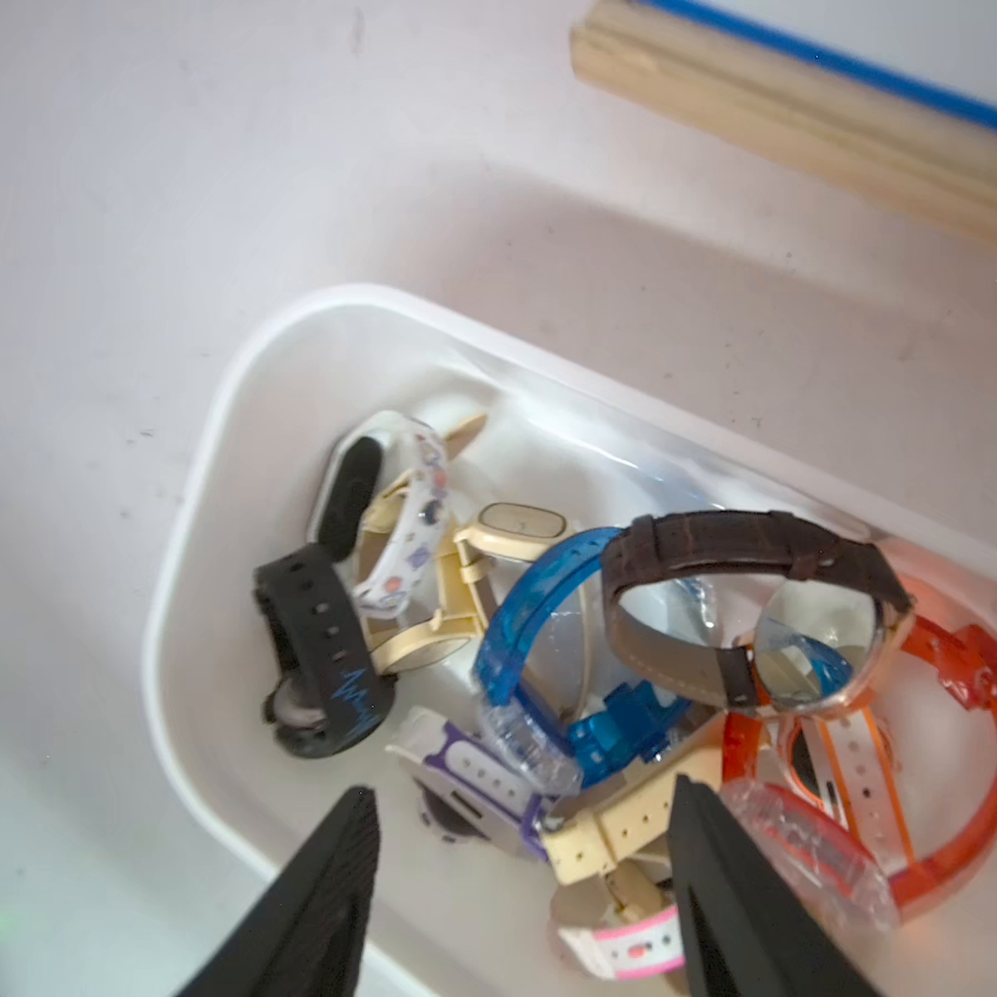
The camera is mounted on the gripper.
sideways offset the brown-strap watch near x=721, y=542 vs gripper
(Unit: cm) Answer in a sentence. The lateral offset of the brown-strap watch near x=721, y=542 from the gripper fingertips is 4.2 cm right.
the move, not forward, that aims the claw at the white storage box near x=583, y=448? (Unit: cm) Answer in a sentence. For a straight-on approach to the white storage box near x=583, y=448, shift the end effector 1.6 cm right and 1.3 cm up.
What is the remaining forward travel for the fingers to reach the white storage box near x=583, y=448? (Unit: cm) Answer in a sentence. Measured along the approach axis, the fingertips are short of the white storage box near x=583, y=448 by 12.3 cm.
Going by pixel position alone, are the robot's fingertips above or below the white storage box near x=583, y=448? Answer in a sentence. The robot's fingertips appear below the white storage box near x=583, y=448 in the picture.
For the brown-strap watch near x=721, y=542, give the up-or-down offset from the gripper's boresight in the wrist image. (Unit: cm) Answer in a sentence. In the gripper's frame, the brown-strap watch near x=721, y=542 sits relative to its pointing line, up or down, at 2.2 cm up.
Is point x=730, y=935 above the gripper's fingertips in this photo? No.
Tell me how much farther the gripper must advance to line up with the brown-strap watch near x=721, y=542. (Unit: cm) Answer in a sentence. The forward offset of the brown-strap watch near x=721, y=542 from the gripper's fingertips along the gripper's axis is 4.9 cm.
